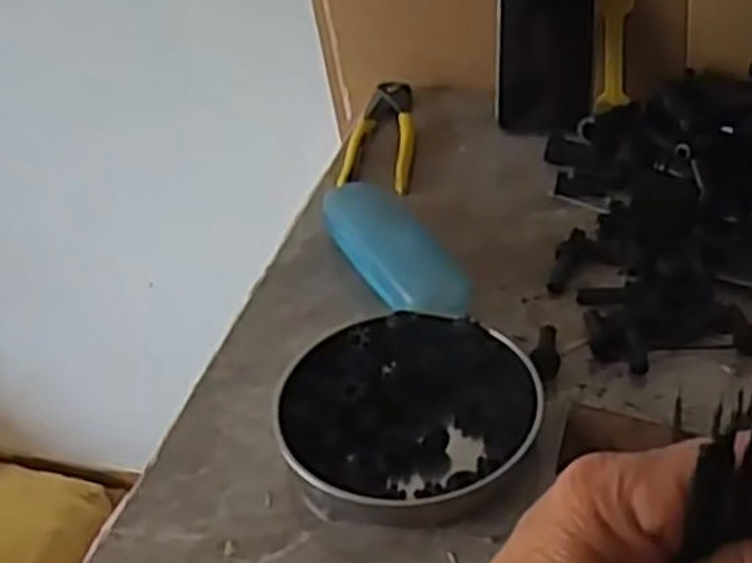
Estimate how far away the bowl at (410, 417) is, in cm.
50.5
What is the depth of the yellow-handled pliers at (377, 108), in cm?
77.5
